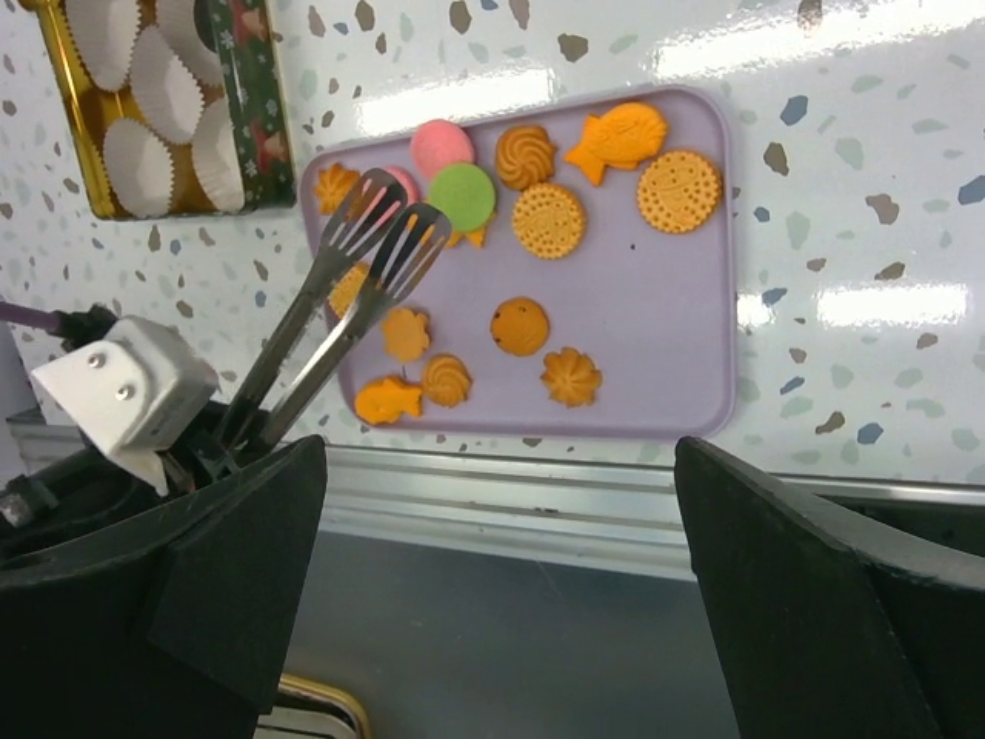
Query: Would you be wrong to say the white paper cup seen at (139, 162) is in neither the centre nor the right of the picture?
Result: No.
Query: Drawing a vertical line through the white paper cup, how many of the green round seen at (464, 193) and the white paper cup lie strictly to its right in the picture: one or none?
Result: One.
